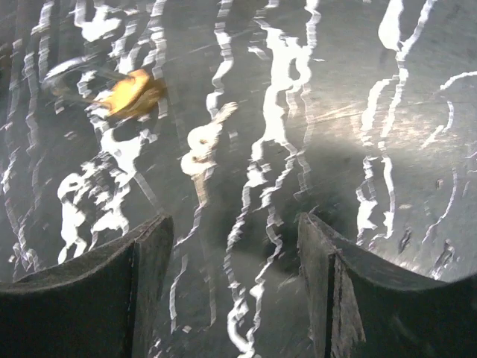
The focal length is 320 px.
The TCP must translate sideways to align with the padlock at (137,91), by 5.5 centimeters left.
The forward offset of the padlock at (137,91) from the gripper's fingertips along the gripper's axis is 7.3 centimeters.
